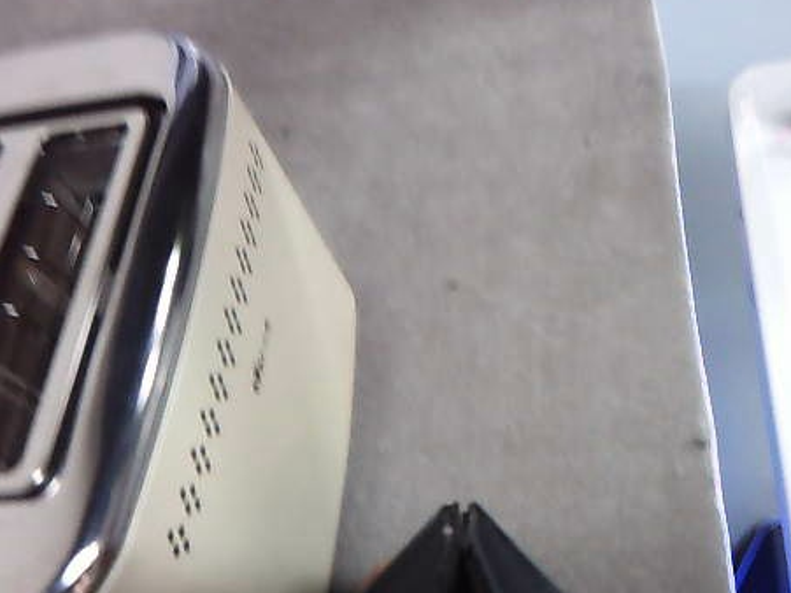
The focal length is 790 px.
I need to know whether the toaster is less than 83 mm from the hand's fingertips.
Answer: No.
